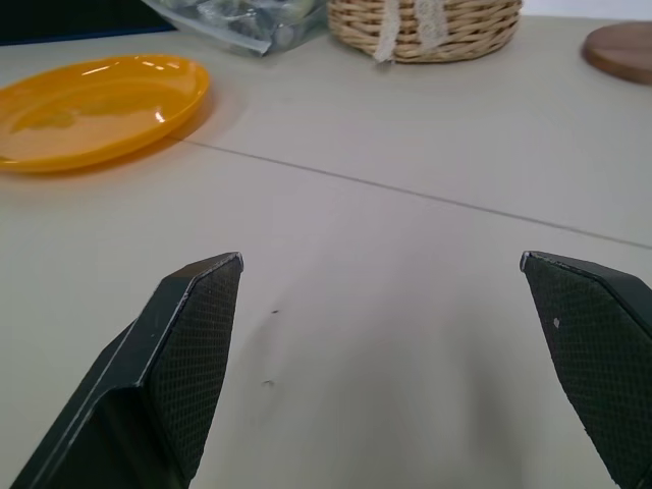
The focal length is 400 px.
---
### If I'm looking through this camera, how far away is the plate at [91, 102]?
About 14.3 inches

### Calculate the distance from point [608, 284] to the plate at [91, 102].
About 16.3 inches

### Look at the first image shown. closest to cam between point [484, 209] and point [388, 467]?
Point [388, 467]

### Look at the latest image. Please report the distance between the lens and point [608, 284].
About 2.9 inches

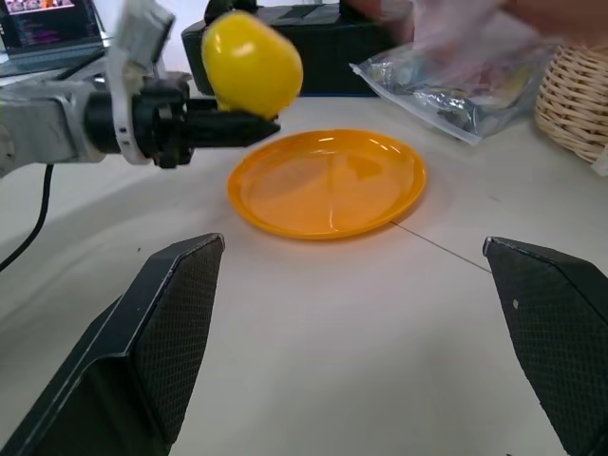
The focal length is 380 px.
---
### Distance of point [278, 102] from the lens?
About 11.9 inches

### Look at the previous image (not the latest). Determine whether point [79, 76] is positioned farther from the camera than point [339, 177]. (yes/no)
Yes

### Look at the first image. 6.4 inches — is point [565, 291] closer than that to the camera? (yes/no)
Yes

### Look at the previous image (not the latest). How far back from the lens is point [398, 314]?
About 6.6 inches

